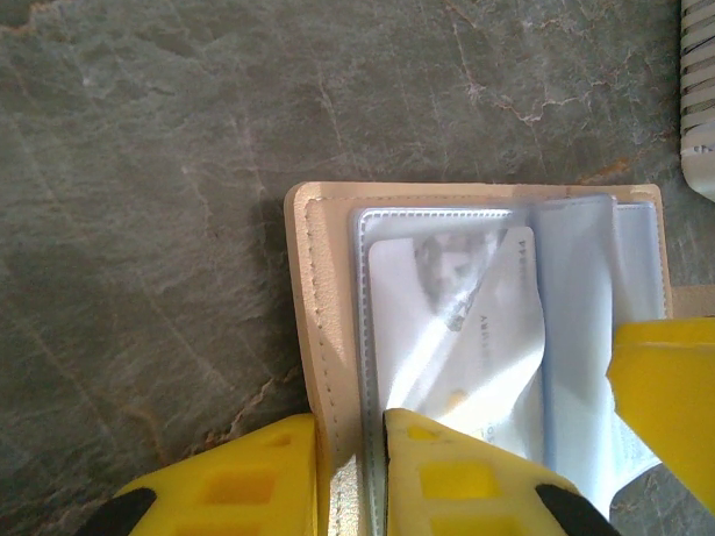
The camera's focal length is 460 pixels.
What's the depth of pixel (374,247) in this frame?
1. 2 inches
2. 4 inches
3. 7 inches
4. 1 inch
=> 2
Tell me the distance from the viewpoint to pixel (534,292).
1. 5 inches
2. 7 inches
=> 1
Depth to pixel (685,302), please.
1. 15 inches
2. 8 inches
=> 2
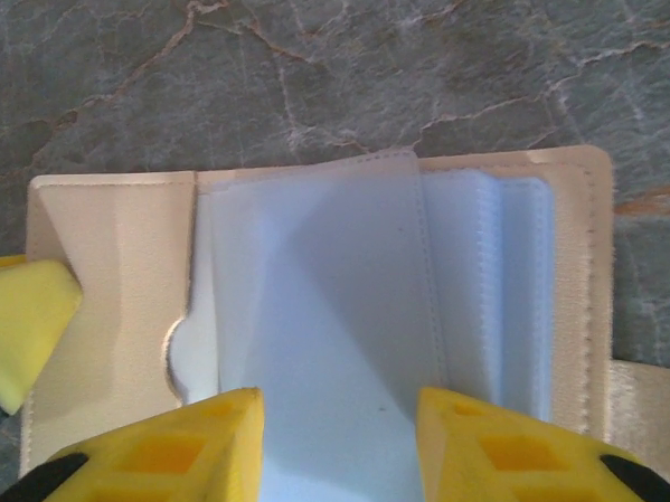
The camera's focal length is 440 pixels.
What's the depth of pixel (669,125) in this frame?
1. 2 inches
2. 1 inch
3. 3 inches
=> 3
Tell me the distance from the viewpoint to pixel (253,395).
1. 3 inches
2. 5 inches
=> 1
Depth to pixel (461,12), please.
1. 4 inches
2. 7 inches
=> 1
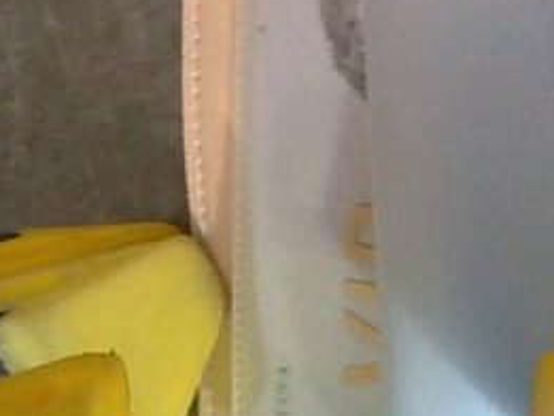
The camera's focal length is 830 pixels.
What's the depth of pixel (32,192) in this frame?
1. 4 inches
2. 7 inches
=> 2
Tell me the distance from the viewpoint to pixel (247,402).
1. 3 inches
2. 2 inches
3. 5 inches
=> 3
Depth to pixel (357,391), please.
1. 5 inches
2. 9 inches
3. 16 inches
4. 29 inches
=> 1
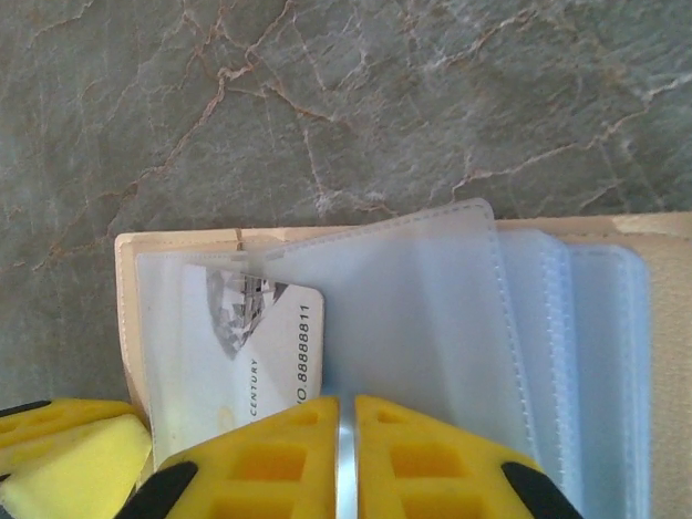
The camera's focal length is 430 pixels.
What's the depth of pixel (591,217) in this frame?
1. 1 inch
2. 3 inches
3. 2 inches
4. 5 inches
=> 2
Tell me the distance from the viewpoint to pixel (668,418).
1. 5 inches
2. 19 inches
3. 10 inches
4. 3 inches
=> 4
Depth to pixel (519,71), please.
1. 2 inches
2. 3 inches
=> 2
